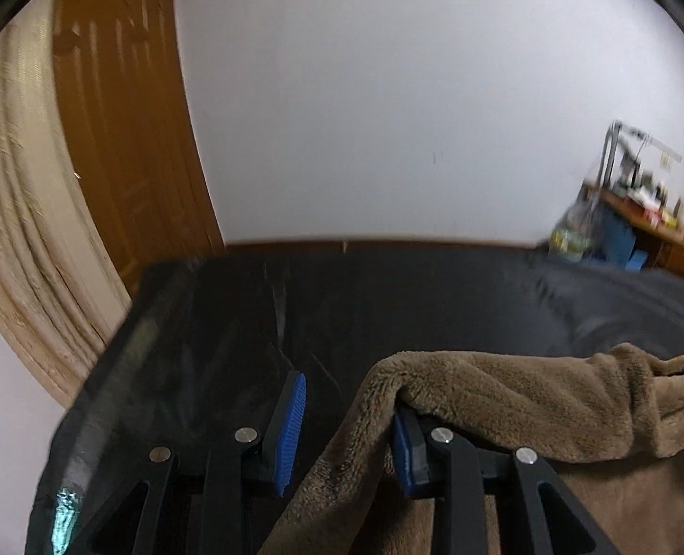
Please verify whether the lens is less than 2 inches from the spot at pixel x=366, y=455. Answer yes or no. No.
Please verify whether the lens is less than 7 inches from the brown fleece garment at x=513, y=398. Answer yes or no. Yes.
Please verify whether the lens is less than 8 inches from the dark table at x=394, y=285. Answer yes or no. No.
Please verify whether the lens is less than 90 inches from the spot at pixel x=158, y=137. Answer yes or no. Yes.
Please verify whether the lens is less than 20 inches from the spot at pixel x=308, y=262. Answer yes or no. Yes.
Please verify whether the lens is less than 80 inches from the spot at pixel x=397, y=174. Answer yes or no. Yes.
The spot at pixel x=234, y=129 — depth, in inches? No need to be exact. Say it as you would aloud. Fifty-one inches.
